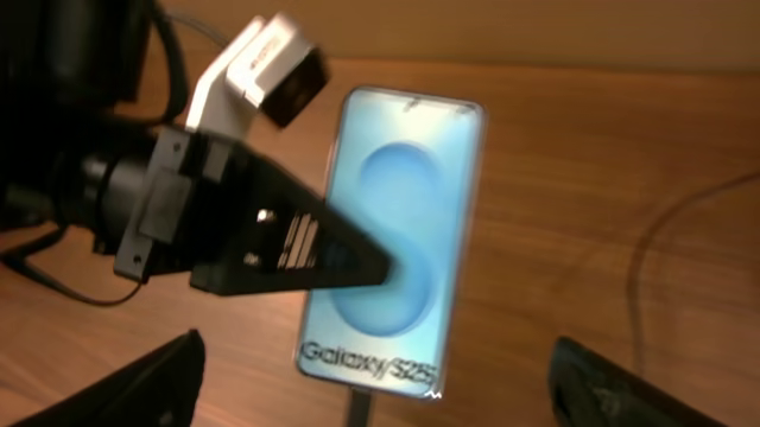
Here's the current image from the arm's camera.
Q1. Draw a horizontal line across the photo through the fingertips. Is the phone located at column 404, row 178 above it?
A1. Yes.

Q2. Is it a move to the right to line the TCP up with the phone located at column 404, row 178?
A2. Yes.

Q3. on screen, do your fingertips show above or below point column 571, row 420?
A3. The fingertips appear above point column 571, row 420 in the image.

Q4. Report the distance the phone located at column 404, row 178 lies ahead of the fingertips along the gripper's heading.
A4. About 10 cm, forward only.

